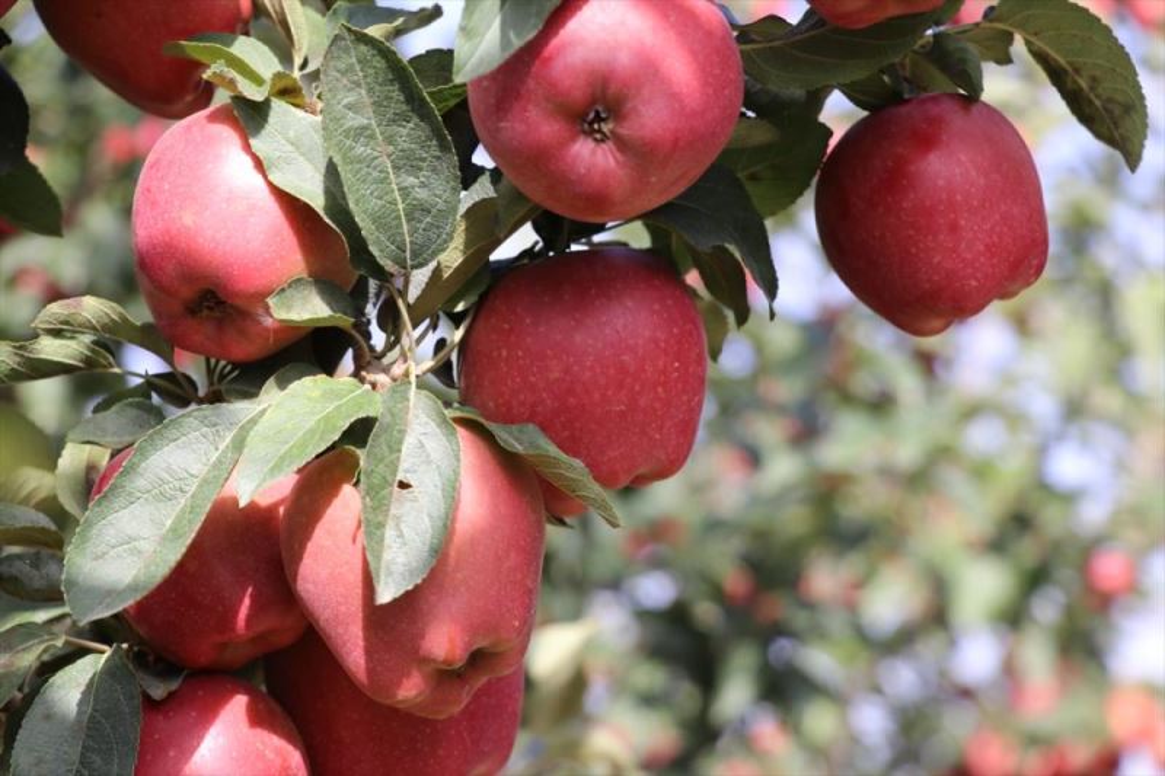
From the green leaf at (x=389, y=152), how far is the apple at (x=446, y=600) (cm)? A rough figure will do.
14 cm.
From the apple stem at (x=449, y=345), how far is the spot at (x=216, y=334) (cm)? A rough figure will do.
7 cm.
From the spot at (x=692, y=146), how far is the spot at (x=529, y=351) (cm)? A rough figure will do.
9 cm.
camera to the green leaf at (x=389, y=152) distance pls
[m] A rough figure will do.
0.73 m.
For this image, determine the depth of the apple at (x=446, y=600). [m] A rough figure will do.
0.71 m.
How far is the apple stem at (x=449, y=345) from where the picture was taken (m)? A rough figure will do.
0.78 m.
